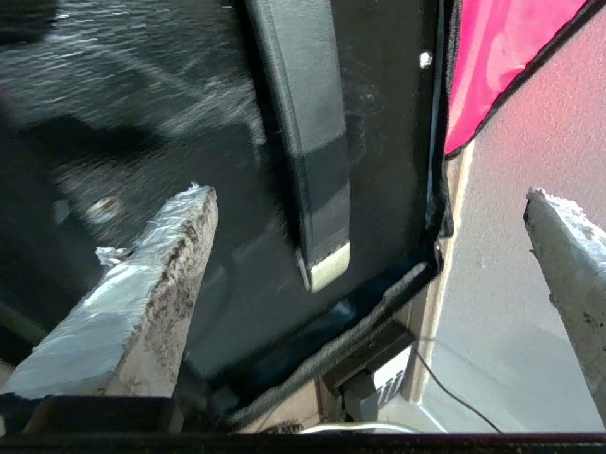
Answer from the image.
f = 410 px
1. Give the depth of the spot at pixel (351, 417) relative to the camera. In mm, please.
~602 millimeters
2. Give the depth of the spot at pixel (559, 90) relative to the camera. In mm, please.
~301 millimeters
3. Give the depth of the spot at pixel (517, 337) relative to the camera. In mm, please.
~457 millimeters
4. Give the depth of the spot at pixel (430, 341) relative to the camera. In mm, please.
~621 millimeters
5. Give the depth of the spot at pixel (426, 184) relative to the camera. In mm, please.
~251 millimeters
6. Give the depth of the spot at pixel (346, 292) relative to the camera. In mm, please.
~249 millimeters
7. The spot at pixel (529, 170): more than 200 millimeters from the lens or not? True or false?
true
8. Measure how far the spot at pixel (430, 341) and the spot at pixel (346, 292) are from each other. In mm, please.
~433 millimeters
